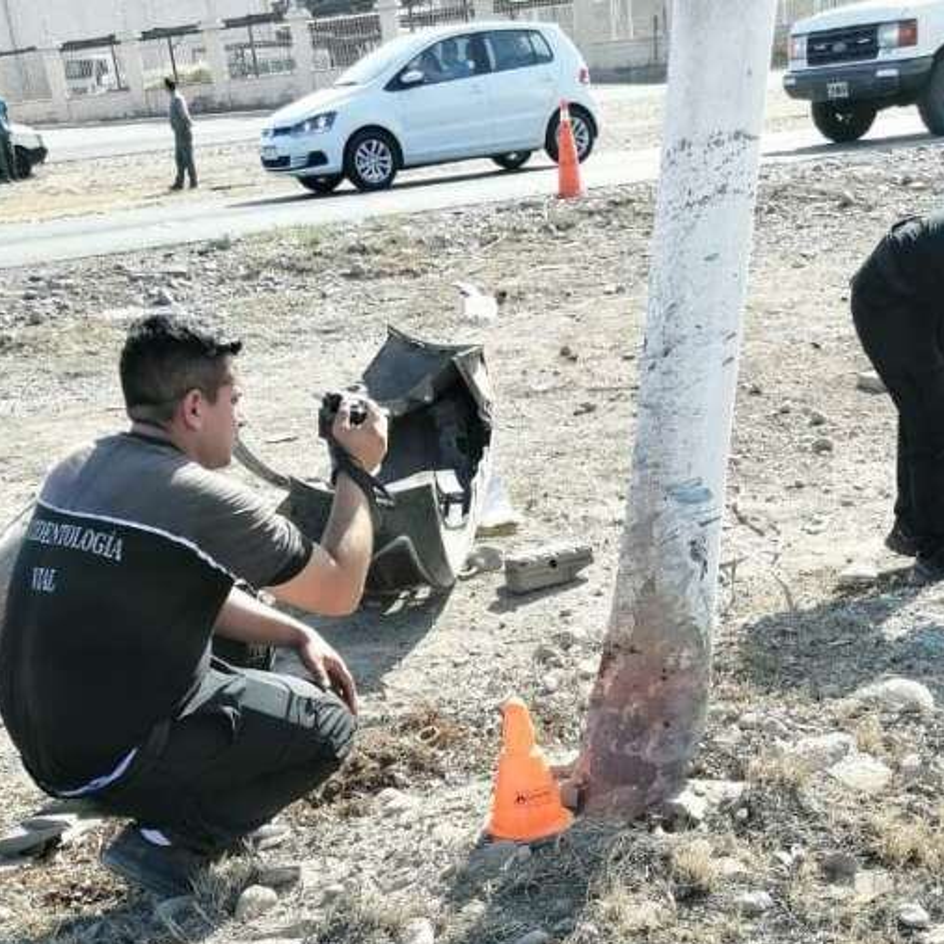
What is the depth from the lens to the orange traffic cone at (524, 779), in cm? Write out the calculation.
Edges: (519, 698), (502, 841)
Physical size parallel to the image plane ≈ 32.1 cm
Size in the image = √((519 − 502)² + (841 − 698)²) = 144 px
Focal length ≈ 1470 px
Depth = focal length × physical size / size in the image = 1470 × 32.1 / 144 = 327.7 cm
